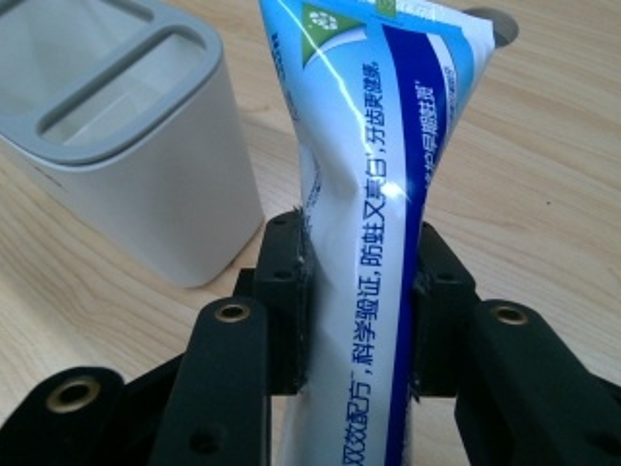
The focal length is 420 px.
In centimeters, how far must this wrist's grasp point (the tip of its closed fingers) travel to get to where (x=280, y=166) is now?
16.2

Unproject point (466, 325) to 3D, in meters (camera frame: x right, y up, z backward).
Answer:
(0.028, -0.016, -0.075)

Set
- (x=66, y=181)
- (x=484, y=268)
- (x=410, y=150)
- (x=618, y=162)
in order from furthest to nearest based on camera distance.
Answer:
1. (x=618, y=162)
2. (x=484, y=268)
3. (x=66, y=181)
4. (x=410, y=150)

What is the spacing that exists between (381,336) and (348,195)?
0.027 metres

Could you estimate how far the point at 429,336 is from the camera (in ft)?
0.255

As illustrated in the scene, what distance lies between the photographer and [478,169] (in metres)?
0.252

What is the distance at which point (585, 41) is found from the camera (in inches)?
11.78

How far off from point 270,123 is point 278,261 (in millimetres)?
215

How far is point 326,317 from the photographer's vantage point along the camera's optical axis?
81 millimetres

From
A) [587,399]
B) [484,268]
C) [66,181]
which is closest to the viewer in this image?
[587,399]

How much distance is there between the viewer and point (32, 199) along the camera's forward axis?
0.268 m

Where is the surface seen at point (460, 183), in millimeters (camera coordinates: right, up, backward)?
(89, 29, -249)

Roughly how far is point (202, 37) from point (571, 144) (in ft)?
0.738

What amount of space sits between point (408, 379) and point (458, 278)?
0.072ft

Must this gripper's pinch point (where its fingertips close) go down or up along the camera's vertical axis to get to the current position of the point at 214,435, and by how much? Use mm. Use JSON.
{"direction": "down", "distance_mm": 18}

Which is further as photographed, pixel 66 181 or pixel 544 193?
pixel 544 193

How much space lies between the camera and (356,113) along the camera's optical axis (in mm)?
77

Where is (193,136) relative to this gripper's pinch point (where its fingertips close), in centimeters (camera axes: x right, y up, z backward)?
(-5.1, 4.1, -3.9)

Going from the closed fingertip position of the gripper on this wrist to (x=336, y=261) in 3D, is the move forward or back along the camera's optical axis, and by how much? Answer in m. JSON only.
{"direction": "back", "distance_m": 0.033}

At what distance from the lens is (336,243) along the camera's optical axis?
7.9 centimetres

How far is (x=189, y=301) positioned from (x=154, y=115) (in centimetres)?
12.0

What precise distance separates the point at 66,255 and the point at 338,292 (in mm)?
223

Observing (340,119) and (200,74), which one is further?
(200,74)

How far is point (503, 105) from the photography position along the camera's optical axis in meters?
0.275

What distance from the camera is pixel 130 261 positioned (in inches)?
9.48

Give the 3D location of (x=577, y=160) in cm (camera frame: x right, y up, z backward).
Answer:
(16.0, 4.4, -25.1)

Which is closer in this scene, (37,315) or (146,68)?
(146,68)
